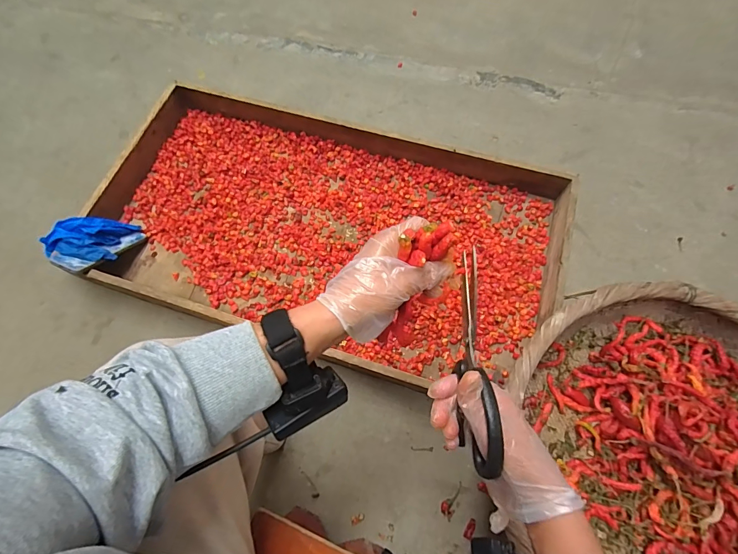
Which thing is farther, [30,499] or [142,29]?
[142,29]

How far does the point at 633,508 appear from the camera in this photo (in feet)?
1.699

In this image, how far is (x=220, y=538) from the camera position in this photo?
1.105 ft

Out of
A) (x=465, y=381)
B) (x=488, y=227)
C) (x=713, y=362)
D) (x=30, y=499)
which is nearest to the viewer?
(x=30, y=499)

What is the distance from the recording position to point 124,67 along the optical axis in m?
1.032

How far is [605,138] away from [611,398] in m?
0.664

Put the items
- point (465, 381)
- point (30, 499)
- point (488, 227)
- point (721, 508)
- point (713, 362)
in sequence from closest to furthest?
point (30, 499) < point (465, 381) < point (721, 508) < point (713, 362) < point (488, 227)

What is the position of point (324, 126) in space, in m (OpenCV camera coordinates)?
(-0.103, -0.348, 0.850)

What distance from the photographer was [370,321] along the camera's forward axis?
0.304m

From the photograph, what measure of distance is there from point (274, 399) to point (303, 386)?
0.025m

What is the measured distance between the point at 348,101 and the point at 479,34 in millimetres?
433

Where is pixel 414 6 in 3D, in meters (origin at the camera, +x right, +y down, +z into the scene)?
(0.133, -0.798, 1.087)

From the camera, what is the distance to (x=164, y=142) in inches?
34.61

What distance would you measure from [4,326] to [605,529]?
116.2 cm

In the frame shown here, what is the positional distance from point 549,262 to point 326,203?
48.7 cm

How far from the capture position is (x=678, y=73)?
0.974 m

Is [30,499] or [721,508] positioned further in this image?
[721,508]

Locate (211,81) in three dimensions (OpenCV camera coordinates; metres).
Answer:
(-0.432, -0.536, 1.009)

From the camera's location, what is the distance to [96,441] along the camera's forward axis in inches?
8.74

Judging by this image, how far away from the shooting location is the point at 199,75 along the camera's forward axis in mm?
1031

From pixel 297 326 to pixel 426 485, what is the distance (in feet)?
1.742

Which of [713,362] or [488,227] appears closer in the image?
[713,362]

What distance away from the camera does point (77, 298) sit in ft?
2.563
